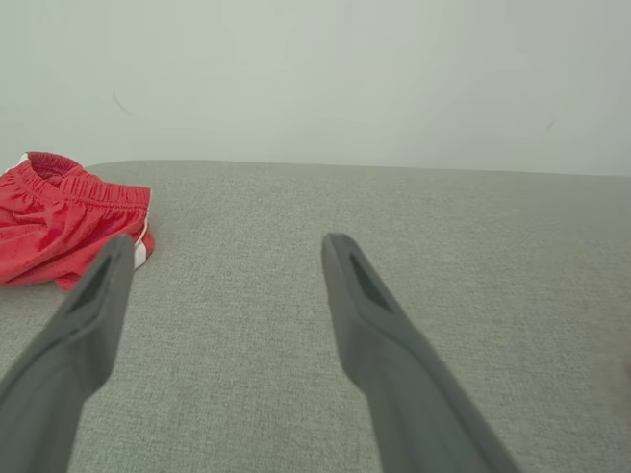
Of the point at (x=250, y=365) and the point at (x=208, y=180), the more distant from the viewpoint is the point at (x=208, y=180).
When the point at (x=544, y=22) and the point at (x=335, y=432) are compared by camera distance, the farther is the point at (x=544, y=22).
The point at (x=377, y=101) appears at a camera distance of 64.6 cm.
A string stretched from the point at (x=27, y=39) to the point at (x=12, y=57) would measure 3.8 cm.
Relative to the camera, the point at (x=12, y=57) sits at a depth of 61.0 cm.
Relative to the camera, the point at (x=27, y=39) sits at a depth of 59.9 cm.
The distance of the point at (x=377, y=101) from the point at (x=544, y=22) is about 20.6 cm.
